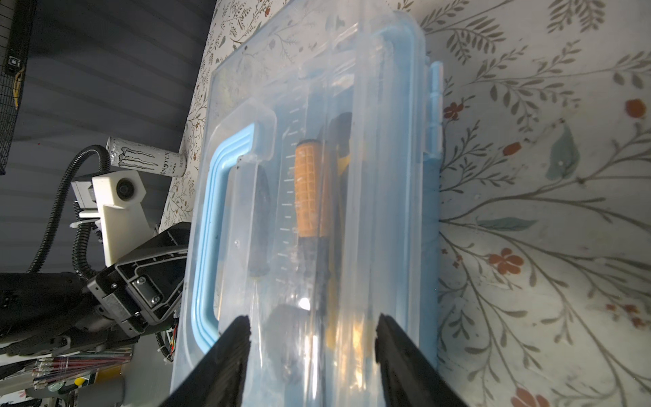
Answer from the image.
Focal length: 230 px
How much farther off is the surface at (x=453, y=125) than the surface at (x=585, y=304)? (Unit: millimeters) Just the number.
53
Please report the distance between the lens and the surface at (x=188, y=362). (Unit: millimeters) Just the number.
138
Which is the closer of the two, the surface at (x=129, y=374) or the surface at (x=540, y=54)?
surface at (x=540, y=54)
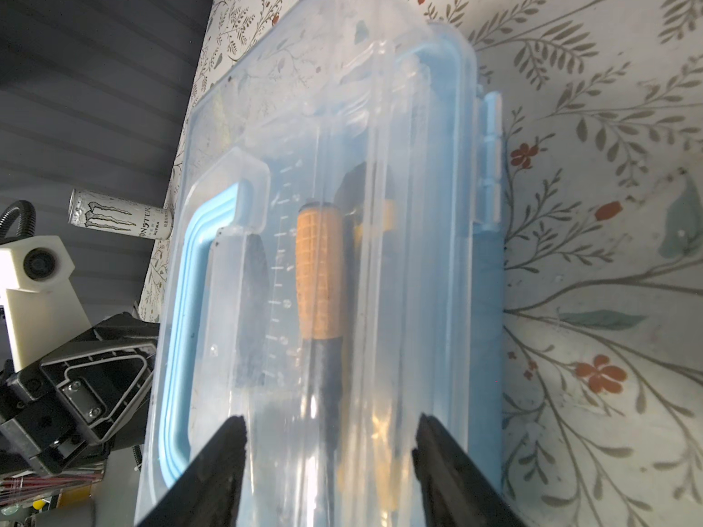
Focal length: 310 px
Please report the distance between the lens and the surface at (x=112, y=274). (Unit: millimeters) Just the number.
619
Which is the closer of the two, the surface at (x=251, y=179) or the surface at (x=170, y=224)?
surface at (x=251, y=179)
